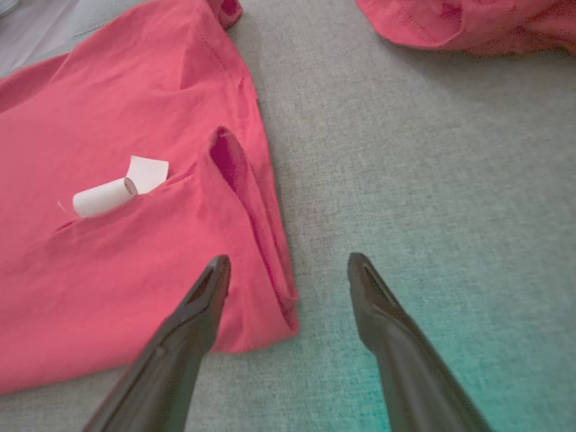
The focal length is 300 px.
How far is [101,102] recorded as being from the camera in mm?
197

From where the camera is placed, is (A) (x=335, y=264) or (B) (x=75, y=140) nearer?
(A) (x=335, y=264)

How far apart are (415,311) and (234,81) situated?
14.5cm

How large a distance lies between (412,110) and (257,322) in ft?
0.384

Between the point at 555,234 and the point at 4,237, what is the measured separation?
0.835ft

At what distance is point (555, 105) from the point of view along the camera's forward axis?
0.421 feet

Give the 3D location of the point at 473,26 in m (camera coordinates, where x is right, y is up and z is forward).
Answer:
(0.074, 0.075, 0.121)

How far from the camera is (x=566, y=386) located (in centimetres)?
8.1

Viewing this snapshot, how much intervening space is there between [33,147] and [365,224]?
21.4 centimetres

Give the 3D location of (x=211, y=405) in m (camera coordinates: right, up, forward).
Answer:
(-0.027, -0.067, 0.099)

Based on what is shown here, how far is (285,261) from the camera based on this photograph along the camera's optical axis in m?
0.112

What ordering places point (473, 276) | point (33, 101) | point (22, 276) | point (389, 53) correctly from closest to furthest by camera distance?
point (473, 276) < point (22, 276) < point (389, 53) < point (33, 101)

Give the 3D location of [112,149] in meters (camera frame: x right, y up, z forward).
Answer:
(-0.099, 0.037, 0.168)

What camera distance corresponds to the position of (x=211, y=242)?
4.64 inches

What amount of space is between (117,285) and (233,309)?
0.180ft

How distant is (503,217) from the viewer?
0.109 meters

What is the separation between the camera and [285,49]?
0.615 feet

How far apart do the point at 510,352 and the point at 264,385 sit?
81mm

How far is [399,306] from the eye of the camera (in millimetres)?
79

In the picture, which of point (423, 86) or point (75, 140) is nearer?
point (423, 86)

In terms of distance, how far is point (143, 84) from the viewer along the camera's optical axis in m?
0.194

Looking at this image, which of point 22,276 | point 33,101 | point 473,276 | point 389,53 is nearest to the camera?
point 473,276

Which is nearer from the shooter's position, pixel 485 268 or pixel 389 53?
pixel 485 268
